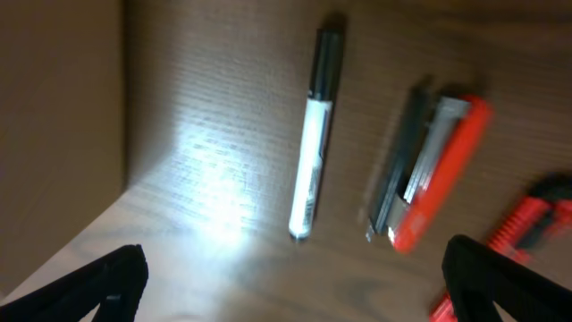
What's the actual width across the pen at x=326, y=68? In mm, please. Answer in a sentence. The pen at x=326, y=68 is roughly 16 millimeters across.
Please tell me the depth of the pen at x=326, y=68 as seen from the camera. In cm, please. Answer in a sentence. The distance from the camera to the pen at x=326, y=68 is 16.0 centimeters.
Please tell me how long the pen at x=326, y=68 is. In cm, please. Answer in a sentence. The true length of the pen at x=326, y=68, not its pixel size, is 13.8 centimeters.
